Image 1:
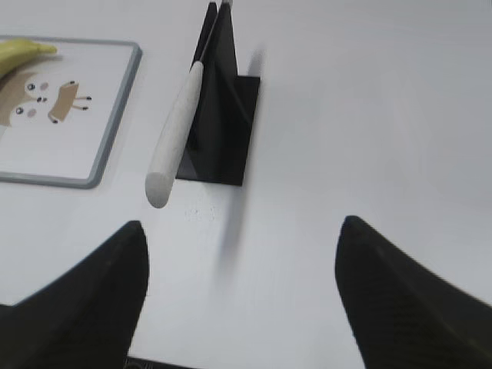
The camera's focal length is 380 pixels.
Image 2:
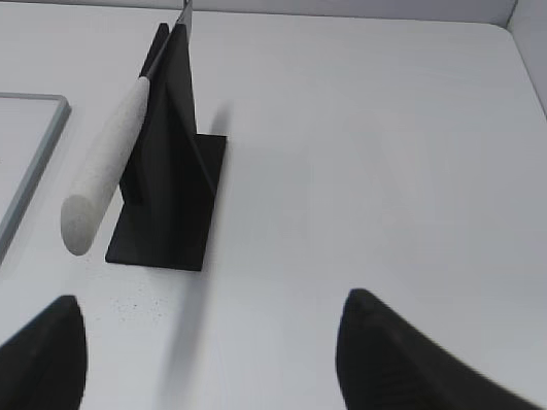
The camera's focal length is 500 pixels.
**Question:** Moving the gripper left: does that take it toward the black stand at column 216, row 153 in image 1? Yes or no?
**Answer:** yes

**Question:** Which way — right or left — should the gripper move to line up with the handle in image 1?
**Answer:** left

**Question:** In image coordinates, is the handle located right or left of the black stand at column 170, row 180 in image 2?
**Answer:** left

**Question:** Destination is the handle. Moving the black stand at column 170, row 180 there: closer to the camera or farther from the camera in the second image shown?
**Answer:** closer

